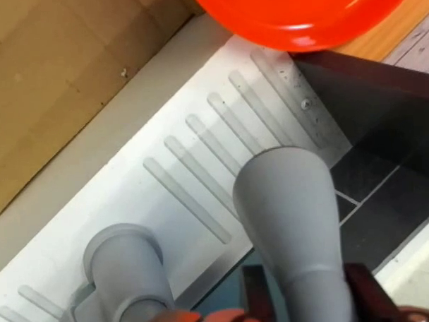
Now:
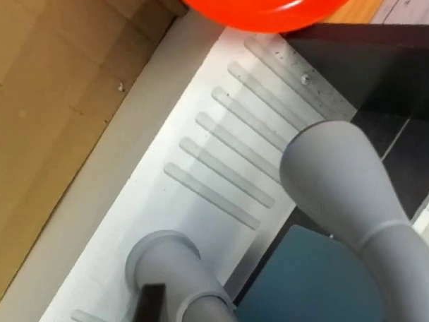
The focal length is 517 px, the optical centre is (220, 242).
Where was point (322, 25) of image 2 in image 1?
[332, 54]
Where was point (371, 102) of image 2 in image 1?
[366, 141]
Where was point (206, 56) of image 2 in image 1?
[208, 60]
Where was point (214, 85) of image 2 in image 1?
[211, 90]
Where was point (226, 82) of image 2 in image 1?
[225, 89]
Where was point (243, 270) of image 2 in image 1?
[205, 280]
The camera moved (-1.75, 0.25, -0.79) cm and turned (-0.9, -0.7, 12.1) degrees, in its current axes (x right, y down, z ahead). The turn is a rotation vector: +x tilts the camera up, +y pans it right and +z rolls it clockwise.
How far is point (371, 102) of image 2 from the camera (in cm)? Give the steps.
In image 1: (366, 141)
Lens distortion: small
Without the rotation = (366, 141) rotated by (0.9, 0.7, -12.1) degrees = (348, 103)
Shift in x = 348 - 371 = -23 px
Pixels from centre = 348 - 220 = 128 px
Depth = (focal length * move right - pixels from centre * move ahead) / shift = (517 * (-1.75) - 128 * (-0.79)) / (-23) = (-904.75 - (-101.12)) / (-23) = -803.63 / (-23) = 34.9 cm
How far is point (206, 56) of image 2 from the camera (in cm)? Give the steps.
In image 1: (208, 60)
Lens distortion: small
Without the rotation = (208, 60) rotated by (0.9, 0.7, -12.1) degrees = (175, 57)
Shift in x = 175 - 206 = -31 px
Pixels from centre = 175 - 220 = -45 px
Depth = (focal length * move right - pixels from centre * move ahead) / shift = (517 * (-1.75) - (-45) * (-0.79)) / (-31) = (-904.75 - 35.55) / (-31) = -940.3 / (-31) = 30.3 cm
